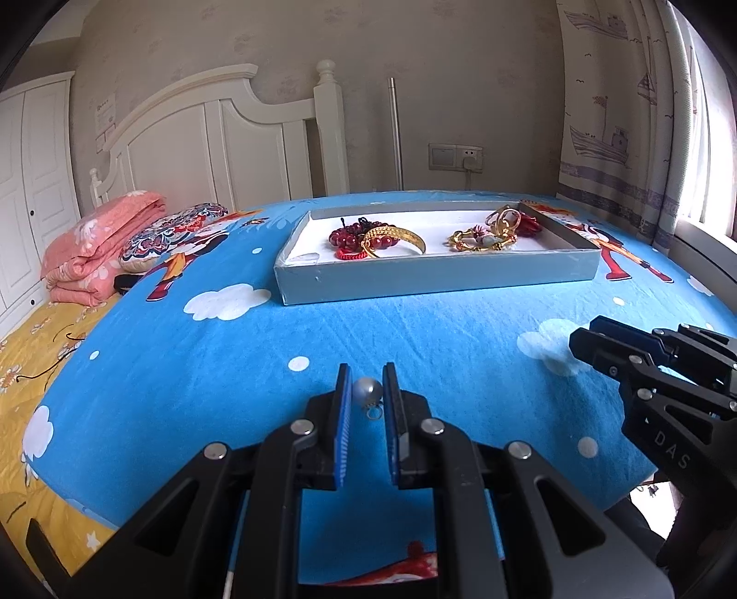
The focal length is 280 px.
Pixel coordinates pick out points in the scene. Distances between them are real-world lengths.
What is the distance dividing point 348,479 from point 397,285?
0.141m

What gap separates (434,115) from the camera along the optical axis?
73.5 cm

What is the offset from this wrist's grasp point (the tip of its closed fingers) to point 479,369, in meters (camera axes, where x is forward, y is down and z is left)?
(0.016, 0.002, -0.062)

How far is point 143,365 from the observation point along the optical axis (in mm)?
162

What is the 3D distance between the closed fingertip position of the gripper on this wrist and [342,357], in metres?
0.037

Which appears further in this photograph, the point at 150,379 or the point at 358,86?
the point at 358,86

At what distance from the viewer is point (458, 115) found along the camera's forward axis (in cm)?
71.9

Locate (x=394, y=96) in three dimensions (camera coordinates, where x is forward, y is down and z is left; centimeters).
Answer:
(65.5, -59.2, -7.6)

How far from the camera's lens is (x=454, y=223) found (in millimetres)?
344

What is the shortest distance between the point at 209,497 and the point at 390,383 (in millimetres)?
72

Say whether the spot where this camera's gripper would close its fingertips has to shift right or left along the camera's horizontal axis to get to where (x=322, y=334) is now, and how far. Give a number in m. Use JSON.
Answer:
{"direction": "left", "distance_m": 0.029}

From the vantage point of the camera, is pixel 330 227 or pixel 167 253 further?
pixel 167 253

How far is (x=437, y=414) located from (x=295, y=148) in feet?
3.038

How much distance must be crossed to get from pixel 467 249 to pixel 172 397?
0.276 m

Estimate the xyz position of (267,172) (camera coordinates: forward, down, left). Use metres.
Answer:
(0.866, -0.454, 0.346)

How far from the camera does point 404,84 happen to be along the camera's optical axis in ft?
2.275

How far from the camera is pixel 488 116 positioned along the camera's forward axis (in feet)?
2.300

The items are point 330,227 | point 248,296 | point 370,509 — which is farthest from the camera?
point 330,227

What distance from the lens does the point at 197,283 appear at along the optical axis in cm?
27.2

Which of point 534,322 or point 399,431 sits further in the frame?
point 534,322

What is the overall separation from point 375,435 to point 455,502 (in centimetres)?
7.6

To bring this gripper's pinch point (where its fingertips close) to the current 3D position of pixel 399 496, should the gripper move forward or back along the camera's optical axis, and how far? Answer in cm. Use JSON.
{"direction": "back", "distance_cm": 3.8}

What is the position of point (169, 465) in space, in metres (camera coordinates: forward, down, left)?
(0.099, 0.081, 0.099)

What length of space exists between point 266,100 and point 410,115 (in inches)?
19.83

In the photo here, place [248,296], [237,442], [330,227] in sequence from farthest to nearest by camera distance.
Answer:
[330,227] > [248,296] > [237,442]

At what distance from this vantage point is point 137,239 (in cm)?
58.2

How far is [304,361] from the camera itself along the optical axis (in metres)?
0.164
